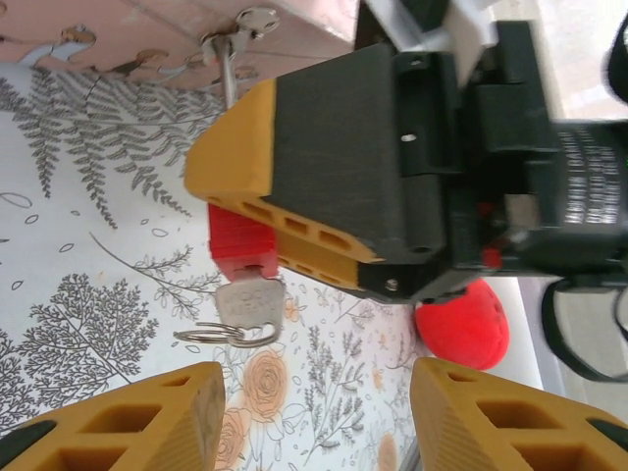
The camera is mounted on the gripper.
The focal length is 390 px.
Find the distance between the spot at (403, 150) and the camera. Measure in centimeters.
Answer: 10.4
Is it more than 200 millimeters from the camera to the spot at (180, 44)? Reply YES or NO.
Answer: NO
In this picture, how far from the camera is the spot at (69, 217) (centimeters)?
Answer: 15.3
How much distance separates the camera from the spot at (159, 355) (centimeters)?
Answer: 17.4
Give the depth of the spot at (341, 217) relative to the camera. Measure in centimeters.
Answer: 9.4
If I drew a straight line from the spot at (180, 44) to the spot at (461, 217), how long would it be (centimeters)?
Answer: 13.8
